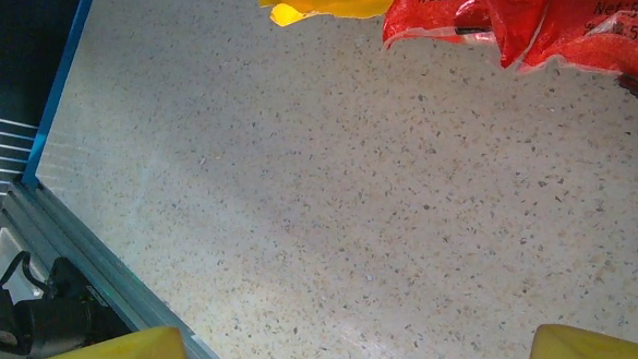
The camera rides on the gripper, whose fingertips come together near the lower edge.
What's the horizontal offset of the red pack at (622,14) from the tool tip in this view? Right by 93 mm.
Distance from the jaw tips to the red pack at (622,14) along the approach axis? 92 mm.
